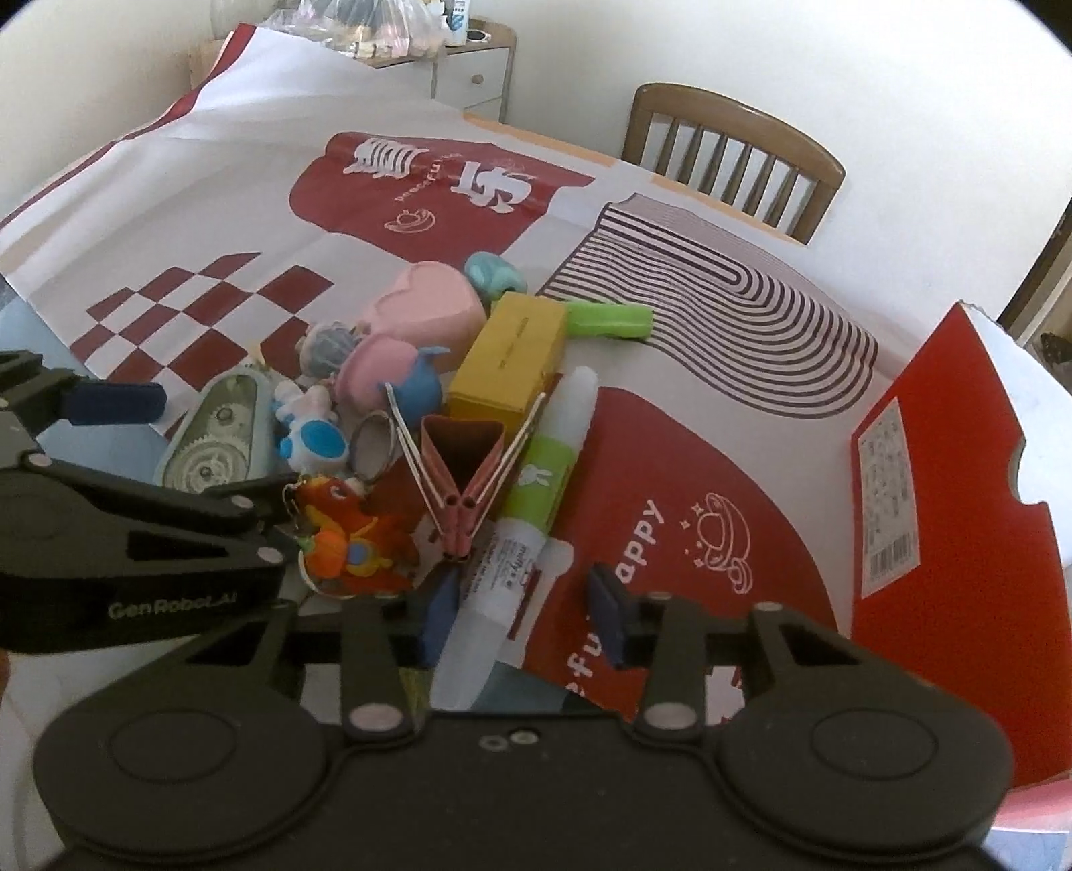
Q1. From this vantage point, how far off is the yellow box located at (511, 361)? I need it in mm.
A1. 194 mm or so.

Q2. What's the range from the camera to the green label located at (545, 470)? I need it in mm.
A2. Roughly 177 mm.

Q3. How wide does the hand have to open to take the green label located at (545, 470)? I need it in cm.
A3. It measures about 2 cm.

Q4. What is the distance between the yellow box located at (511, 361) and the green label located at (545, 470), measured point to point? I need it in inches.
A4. Somewhere around 2 in.

